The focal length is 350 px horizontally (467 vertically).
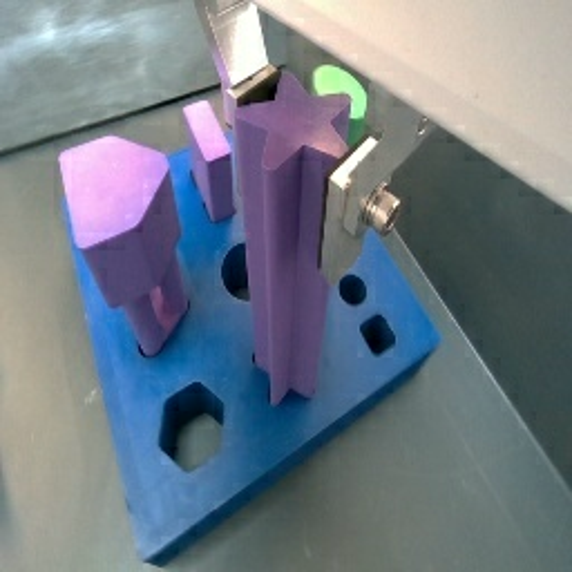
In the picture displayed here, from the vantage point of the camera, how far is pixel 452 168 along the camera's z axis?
30.5cm

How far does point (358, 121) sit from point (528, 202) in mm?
153

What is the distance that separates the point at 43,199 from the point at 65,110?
89 mm

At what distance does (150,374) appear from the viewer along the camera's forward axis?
0.235 m

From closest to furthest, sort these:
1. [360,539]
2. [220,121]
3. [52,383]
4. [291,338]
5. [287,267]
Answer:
[287,267]
[291,338]
[360,539]
[52,383]
[220,121]

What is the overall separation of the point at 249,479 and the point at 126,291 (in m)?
0.110

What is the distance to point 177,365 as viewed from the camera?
239 mm

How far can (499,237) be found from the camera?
0.282 meters

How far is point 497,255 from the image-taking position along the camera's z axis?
28.7cm

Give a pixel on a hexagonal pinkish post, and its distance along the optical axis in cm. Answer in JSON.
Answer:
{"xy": [126, 233], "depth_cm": 15.9}

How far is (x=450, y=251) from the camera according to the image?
322mm

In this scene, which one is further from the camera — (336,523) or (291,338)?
(336,523)

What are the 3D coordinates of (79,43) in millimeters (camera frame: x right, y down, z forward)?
(-225, -205, 388)

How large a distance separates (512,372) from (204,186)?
282 mm

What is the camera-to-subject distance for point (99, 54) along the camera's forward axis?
396mm

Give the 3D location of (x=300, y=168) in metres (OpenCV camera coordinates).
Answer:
(0.007, -0.031, 0.124)

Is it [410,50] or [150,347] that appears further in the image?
[150,347]

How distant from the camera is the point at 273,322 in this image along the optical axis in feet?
0.561
